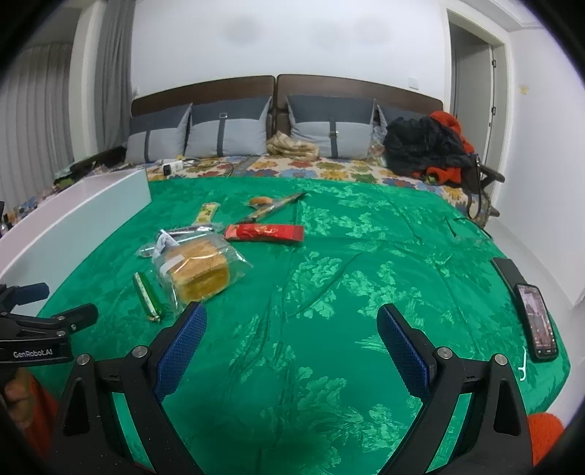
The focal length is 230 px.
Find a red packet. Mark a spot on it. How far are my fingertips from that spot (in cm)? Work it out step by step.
Where the fingertips would meet: at (291, 304), depth ≈ 12.9 cm
Red packet: at (264, 233), depth ≈ 36.5 cm
Forward = object depth − fingertip depth = 36.5 − 12.9 = 23.6 cm
Right of the fingertips ≈ -4.1 cm
Down from the fingertips ≈ -5.0 cm
Total distance = √(forward² + right² + down²) = √(23.6² + (-4.1)² + (-5.0)²) = 24.5 cm
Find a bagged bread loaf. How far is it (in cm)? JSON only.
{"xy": [199, 269], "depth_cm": 24.3}
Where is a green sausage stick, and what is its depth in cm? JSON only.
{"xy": [147, 297], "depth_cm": 23.3}
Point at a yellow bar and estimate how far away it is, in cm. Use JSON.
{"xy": [207, 213], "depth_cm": 44.2}
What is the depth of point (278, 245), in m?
0.372
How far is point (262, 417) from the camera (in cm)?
15.0
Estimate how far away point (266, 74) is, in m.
1.282
